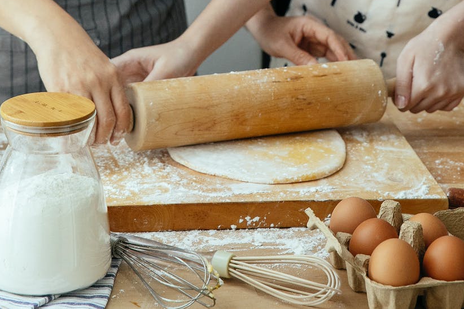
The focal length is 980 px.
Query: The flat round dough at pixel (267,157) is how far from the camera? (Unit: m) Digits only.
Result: 1.073
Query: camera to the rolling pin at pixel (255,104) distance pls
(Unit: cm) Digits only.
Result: 109.4
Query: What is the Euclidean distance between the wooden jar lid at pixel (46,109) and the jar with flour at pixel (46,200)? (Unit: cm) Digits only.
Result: 7.4
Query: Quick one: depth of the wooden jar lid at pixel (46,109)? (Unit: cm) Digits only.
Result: 79.8
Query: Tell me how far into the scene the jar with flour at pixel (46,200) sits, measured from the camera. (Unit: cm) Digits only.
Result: 79.9
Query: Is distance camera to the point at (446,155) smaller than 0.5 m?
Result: no
